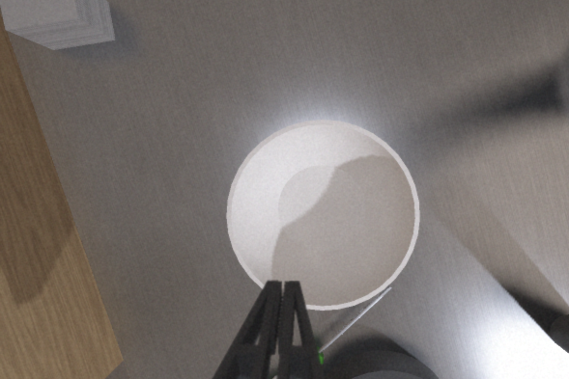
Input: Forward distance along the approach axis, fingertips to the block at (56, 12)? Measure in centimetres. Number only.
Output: 14.0
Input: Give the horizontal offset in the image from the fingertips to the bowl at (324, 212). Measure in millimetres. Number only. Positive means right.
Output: 18
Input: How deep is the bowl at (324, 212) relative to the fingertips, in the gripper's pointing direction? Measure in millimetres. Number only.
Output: 120
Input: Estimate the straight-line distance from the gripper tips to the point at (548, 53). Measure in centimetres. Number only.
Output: 25.3
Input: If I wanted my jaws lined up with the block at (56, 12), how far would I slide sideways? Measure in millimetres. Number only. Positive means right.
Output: -155
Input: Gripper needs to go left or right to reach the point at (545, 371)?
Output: right
